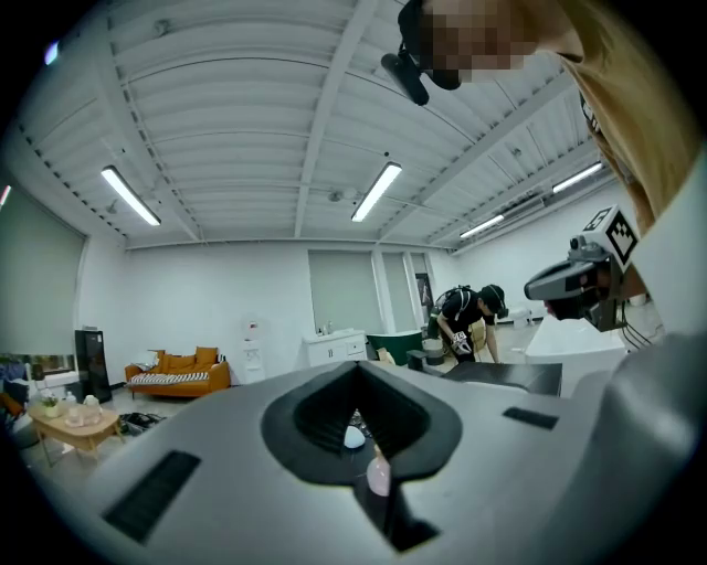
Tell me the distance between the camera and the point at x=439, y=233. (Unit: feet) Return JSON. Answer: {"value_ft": 12.9}
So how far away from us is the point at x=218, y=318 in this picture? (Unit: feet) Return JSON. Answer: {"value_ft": 7.5}
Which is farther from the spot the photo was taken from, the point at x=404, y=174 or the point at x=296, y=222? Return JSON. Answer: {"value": "point at x=296, y=222"}
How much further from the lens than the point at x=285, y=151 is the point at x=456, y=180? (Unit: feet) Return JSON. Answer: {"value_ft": 2.3}
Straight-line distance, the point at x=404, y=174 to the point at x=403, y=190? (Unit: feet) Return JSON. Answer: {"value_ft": 1.1}
